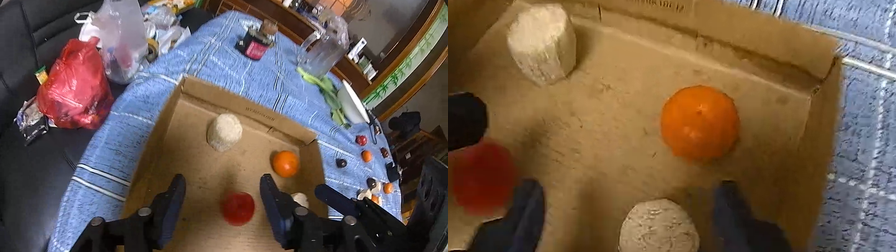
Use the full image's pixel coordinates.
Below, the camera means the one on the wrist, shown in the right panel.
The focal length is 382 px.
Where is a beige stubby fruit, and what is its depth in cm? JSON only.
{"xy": [542, 43], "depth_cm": 17.7}
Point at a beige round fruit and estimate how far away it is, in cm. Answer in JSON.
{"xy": [658, 239], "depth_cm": 11.5}
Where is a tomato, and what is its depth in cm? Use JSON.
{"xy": [483, 177], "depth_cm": 15.5}
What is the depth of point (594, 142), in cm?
17.5
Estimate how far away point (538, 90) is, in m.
0.197
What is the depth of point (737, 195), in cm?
10.5
